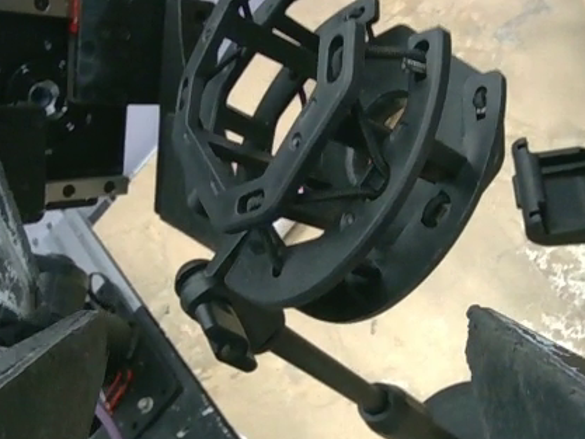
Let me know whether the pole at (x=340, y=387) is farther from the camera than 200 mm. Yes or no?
Yes.
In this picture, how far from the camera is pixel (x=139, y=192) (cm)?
~76.4 cm.
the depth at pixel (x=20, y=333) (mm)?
~503 mm.
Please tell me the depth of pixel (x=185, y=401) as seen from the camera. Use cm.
~54.1 cm.
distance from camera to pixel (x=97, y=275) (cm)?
~69.5 cm.
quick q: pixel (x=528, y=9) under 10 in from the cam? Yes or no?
No.
